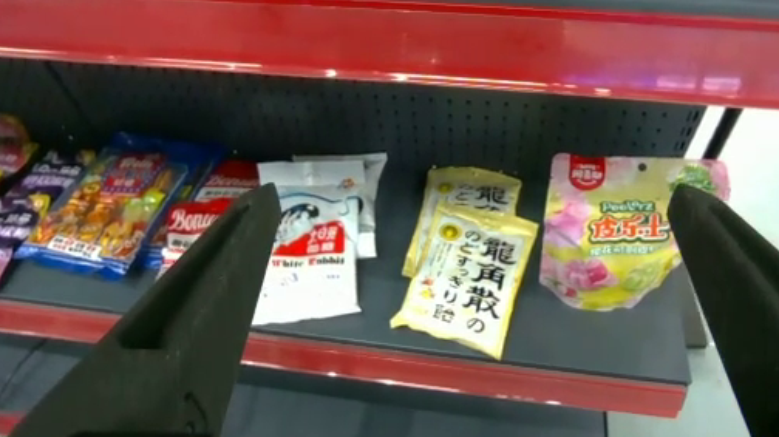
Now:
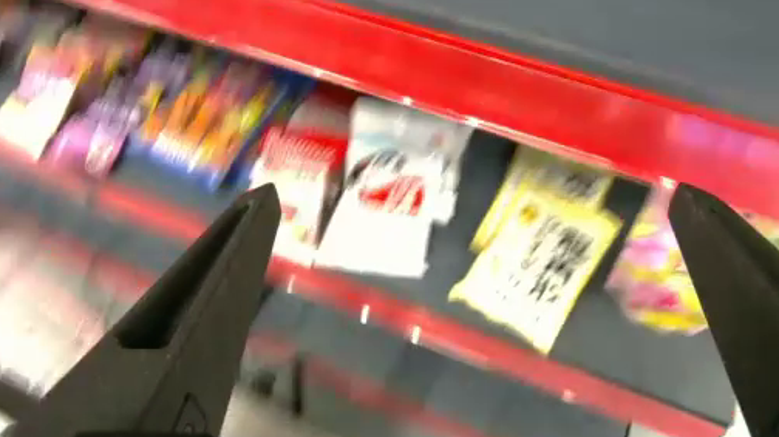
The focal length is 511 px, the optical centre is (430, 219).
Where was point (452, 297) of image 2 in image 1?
[394, 324]
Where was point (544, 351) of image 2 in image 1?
[497, 356]
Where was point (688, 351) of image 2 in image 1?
[635, 324]
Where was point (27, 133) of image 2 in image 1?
out of view
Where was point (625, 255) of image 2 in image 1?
[545, 242]
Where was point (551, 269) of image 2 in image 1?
[482, 280]
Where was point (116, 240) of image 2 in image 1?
[20, 383]
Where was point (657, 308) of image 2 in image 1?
[591, 286]
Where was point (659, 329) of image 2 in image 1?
[600, 310]
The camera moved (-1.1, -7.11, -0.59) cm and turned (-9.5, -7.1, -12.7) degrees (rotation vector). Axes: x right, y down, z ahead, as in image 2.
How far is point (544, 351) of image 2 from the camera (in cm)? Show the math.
In image 1: (497, 356)
Lens distortion: small
With the camera's turn undone = (497, 356) rotated by (9.5, 7.1, 12.7) degrees = (537, 289)
Disparity in y = 289 − 351 = -62 px
Pixels from centre = 289 − 219 = 70 px
Depth = (focal length × move down − pixels from centre × move ahead) ÷ disparity = (511 × (-7.11) − 70 × (-0.59)) ÷ (-62) = (-3633.21 − (-41.3)) ÷ (-62) = -3591.91 ÷ (-62) = 57.9 cm
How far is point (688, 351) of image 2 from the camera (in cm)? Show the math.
In image 1: (635, 324)
Lens distortion: small
With the camera's turn undone = (635, 324) rotated by (9.5, 7.1, 12.7) degrees = (685, 292)
Disparity in y = 292 − 351 = -59 px
Pixels from centre = 292 − 219 = 73 px
Depth = (focal length × move down − pixels from centre × move ahead) ÷ disparity = (511 × (-7.11) − 73 × (-0.59)) ÷ (-59) = (-3633.21 − (-43.07)) ÷ (-59) = -3590.14 ÷ (-59) = 60.8 cm
